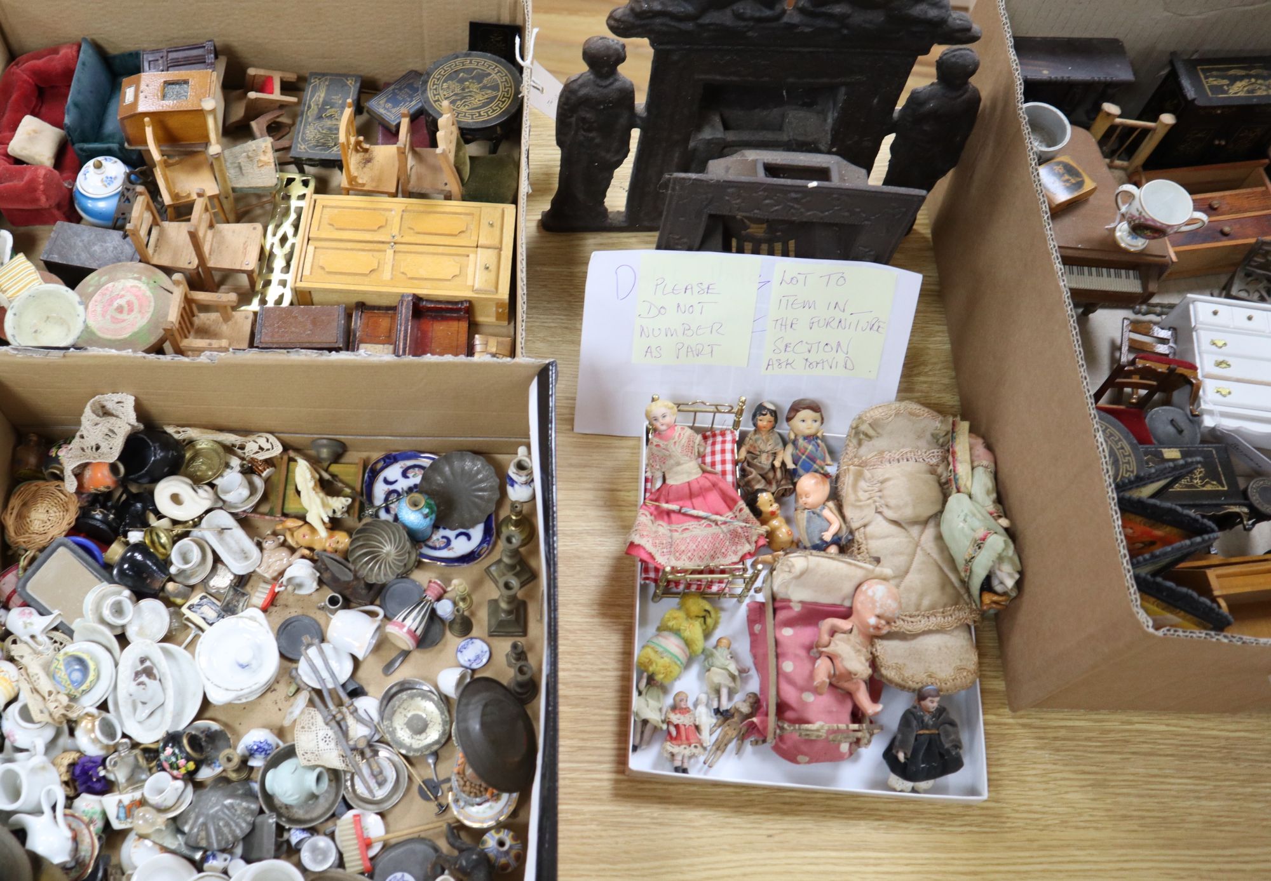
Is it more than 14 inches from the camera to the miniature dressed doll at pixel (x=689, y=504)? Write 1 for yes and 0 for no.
1
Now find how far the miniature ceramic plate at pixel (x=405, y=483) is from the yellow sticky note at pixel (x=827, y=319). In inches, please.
approx. 10.8 inches
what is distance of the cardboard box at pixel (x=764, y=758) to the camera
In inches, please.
approx. 30.4 inches
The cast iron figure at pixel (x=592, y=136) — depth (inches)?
approx. 33.8 inches
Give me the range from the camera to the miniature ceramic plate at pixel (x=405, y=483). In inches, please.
approx. 32.7 inches
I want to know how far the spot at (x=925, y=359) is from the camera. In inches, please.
approx. 35.4 inches
